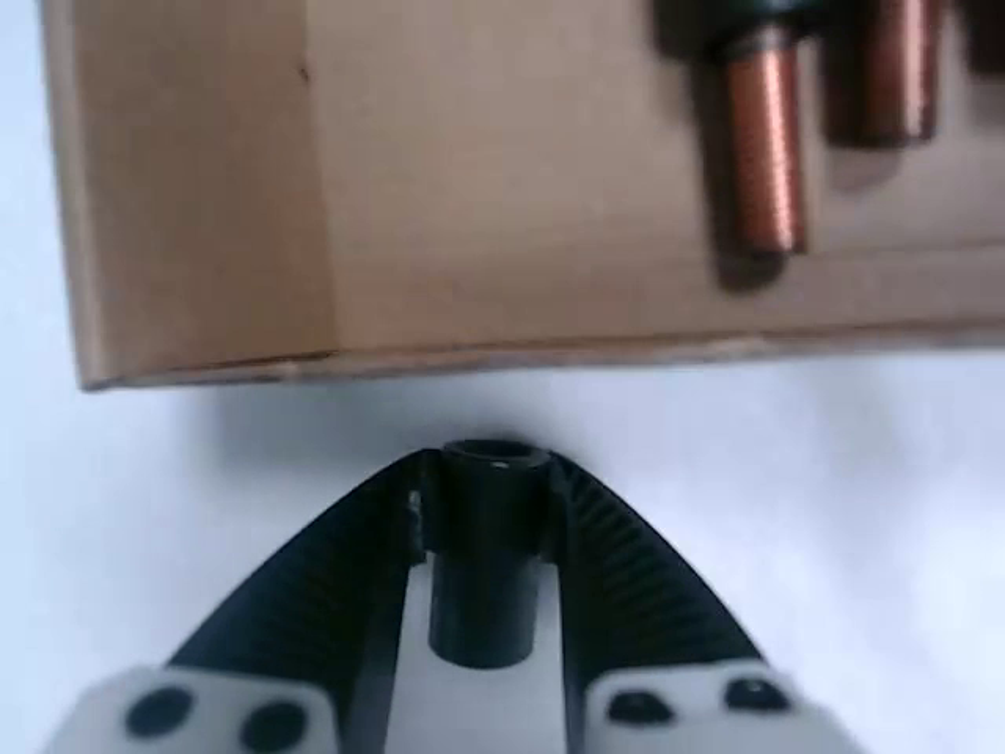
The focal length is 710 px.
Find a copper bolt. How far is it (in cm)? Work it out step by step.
Location: (762, 58)
Edges: (733, 141), (798, 138)
Size in the image = sqrt((798 - 733)^2 + (141 - 138)^2) = 65 px
Real size ≈ 1.1 cm
Distance = focal length * real size / size in the image = 710 * 1.1 / 65 = 12.0 cm
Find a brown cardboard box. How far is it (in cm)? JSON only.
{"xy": [316, 187], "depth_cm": 15.1}
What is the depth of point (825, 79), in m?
0.124
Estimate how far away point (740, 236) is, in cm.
13.0
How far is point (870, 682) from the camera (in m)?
0.134
